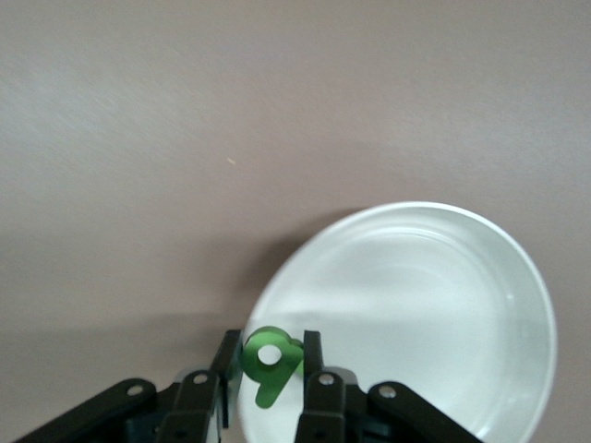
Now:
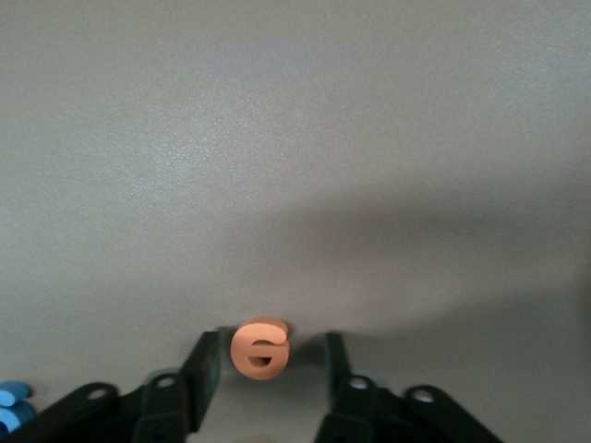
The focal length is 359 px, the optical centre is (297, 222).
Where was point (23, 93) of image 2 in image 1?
out of view
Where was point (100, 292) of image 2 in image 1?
out of view
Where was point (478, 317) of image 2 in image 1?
[110, 328]
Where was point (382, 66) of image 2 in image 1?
[79, 128]
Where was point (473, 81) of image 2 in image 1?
[143, 160]
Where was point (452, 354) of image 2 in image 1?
[84, 352]
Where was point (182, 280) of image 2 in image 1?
out of view
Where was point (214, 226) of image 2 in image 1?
out of view
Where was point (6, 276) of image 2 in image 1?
out of view
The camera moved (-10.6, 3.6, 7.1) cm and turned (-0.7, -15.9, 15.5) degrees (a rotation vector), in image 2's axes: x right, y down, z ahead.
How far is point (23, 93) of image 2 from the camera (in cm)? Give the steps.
Match in image 1: out of view, so can't triangulate
Depth ≈ 16.0 cm
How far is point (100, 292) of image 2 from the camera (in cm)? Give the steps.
Match in image 1: out of view, so can't triangulate
Depth ≈ 16.6 cm
